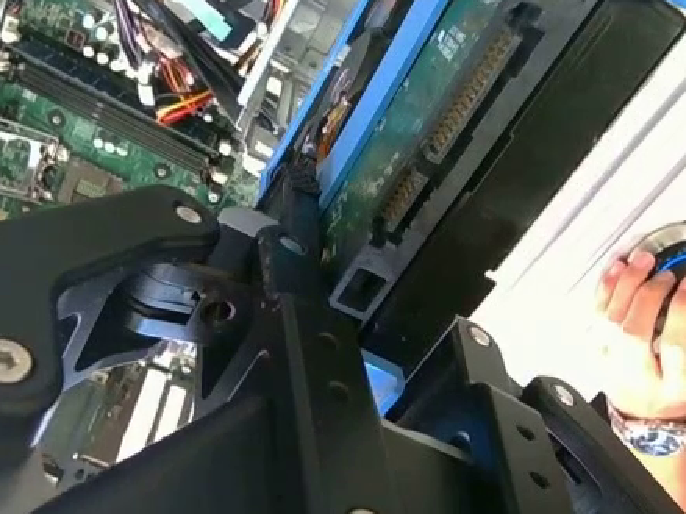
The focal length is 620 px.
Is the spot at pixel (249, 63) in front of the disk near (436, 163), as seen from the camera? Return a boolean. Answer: false
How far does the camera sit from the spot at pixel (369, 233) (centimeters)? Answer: approx. 11.7 centimeters
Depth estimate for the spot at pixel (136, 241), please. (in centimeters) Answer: approx. 9.4 centimeters
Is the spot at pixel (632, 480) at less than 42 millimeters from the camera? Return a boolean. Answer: false
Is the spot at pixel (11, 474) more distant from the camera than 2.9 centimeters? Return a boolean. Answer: true
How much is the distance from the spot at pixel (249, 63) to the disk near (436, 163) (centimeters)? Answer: approx. 25.0 centimeters
